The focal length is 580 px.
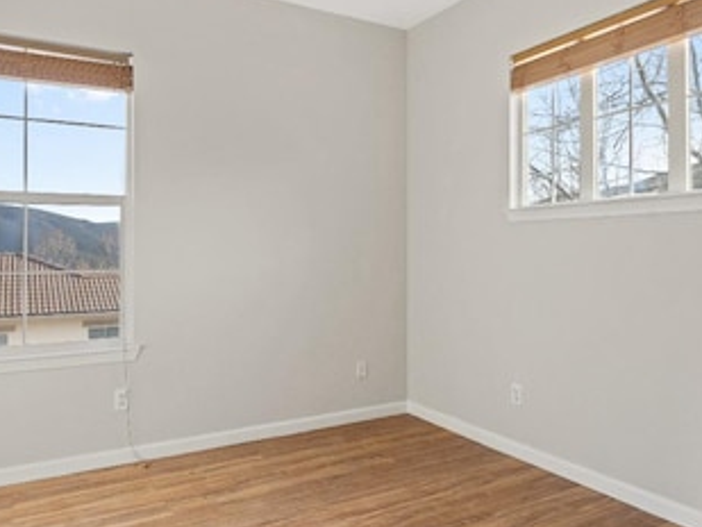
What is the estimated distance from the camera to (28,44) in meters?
3.02

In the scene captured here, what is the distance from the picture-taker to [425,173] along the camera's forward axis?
4077 millimetres

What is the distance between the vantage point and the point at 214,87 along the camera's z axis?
3508 millimetres

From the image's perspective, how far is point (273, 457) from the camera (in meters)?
3.33

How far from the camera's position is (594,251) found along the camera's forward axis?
2.90 metres

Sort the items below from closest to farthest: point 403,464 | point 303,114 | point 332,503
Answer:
point 332,503 < point 403,464 < point 303,114

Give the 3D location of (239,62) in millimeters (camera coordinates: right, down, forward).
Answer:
(-685, -1236, 3584)

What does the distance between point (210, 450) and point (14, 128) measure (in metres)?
2.09

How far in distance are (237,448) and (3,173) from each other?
2002mm

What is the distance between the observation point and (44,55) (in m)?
3.01

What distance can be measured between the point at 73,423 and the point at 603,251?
115 inches

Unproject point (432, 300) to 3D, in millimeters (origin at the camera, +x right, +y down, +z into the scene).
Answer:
(576, 268, 4033)

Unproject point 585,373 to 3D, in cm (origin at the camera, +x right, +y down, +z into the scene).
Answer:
(120, 57, 293)

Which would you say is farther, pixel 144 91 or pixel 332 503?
pixel 144 91

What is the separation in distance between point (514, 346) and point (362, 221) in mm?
1370

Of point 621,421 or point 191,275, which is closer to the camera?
point 621,421

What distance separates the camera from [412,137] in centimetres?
421

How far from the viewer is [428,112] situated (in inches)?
159

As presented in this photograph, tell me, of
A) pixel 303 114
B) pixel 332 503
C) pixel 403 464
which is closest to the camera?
pixel 332 503

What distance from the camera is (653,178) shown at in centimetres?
269

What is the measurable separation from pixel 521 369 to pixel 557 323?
0.39m

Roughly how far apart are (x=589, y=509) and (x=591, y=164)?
1.68m
